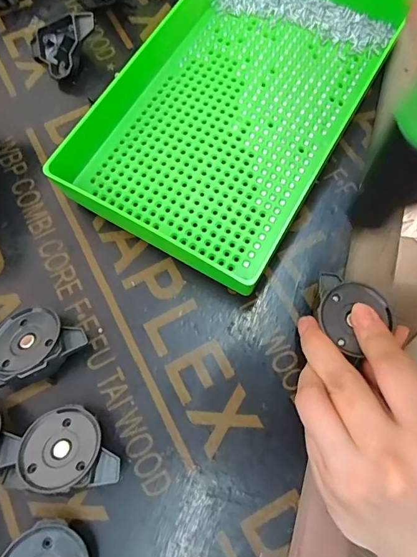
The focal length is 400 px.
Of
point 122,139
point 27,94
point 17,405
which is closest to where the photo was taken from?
point 17,405

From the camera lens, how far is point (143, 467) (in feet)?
0.766

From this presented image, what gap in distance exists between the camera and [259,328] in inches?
9.95

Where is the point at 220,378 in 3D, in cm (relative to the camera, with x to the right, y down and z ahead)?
(0.7, 6.1, 24.7)

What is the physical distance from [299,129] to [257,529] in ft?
0.821

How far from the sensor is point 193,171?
0.894 feet

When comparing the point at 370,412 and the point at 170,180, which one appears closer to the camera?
the point at 370,412

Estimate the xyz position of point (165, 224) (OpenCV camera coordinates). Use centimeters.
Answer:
(-2.8, -3.5, 26.3)

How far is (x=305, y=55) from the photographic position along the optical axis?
293mm

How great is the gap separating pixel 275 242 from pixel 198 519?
0.165 m

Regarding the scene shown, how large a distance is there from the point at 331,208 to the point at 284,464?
0.541 ft

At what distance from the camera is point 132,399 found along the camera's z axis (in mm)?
245

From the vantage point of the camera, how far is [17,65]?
323mm

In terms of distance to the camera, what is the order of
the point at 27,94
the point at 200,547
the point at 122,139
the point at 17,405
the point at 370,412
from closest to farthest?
the point at 370,412 → the point at 200,547 → the point at 17,405 → the point at 122,139 → the point at 27,94

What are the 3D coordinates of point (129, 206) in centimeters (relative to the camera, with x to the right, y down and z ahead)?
(-5.2, -4.8, 26.8)

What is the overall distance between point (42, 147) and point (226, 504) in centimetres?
26.6

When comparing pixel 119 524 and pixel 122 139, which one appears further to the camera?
pixel 122 139

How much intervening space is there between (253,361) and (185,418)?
5.3cm

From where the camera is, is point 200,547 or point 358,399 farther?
point 200,547

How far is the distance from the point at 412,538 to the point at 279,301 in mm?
136

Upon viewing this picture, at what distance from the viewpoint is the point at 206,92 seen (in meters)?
0.289

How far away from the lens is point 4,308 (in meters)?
0.263

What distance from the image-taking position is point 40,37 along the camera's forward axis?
0.315 metres
